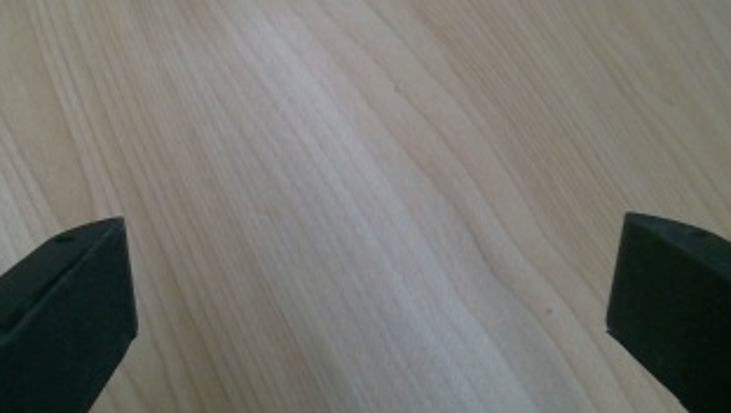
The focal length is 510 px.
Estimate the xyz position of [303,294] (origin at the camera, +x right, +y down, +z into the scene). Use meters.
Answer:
(-0.019, 0.026, 0.150)

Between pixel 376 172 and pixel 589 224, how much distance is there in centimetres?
8.6

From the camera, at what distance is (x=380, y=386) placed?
15.1 centimetres

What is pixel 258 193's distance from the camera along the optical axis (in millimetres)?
154

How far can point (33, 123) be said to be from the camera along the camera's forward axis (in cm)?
13.5

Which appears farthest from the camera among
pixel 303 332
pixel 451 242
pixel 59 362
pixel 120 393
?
pixel 451 242

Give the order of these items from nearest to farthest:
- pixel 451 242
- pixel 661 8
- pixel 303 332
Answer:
pixel 303 332
pixel 451 242
pixel 661 8

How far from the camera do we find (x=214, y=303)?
140 millimetres

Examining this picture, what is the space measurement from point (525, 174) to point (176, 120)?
0.410 ft

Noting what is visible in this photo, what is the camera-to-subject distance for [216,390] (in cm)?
13.4

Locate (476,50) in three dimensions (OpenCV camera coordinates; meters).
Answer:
(0.043, -0.061, 0.204)

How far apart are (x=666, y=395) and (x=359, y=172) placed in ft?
0.437

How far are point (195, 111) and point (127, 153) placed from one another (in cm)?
2.4

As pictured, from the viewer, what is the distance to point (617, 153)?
8.43 inches

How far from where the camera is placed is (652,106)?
23.0 cm

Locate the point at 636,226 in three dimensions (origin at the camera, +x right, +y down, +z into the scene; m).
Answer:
(0.044, 0.003, 0.086)

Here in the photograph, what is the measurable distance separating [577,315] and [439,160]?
7.2 centimetres

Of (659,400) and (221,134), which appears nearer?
(221,134)

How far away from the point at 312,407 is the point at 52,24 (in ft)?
0.449

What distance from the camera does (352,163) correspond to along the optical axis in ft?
0.553

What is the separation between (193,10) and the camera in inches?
6.44

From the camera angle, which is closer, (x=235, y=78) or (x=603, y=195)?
(x=235, y=78)

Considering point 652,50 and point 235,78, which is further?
point 652,50
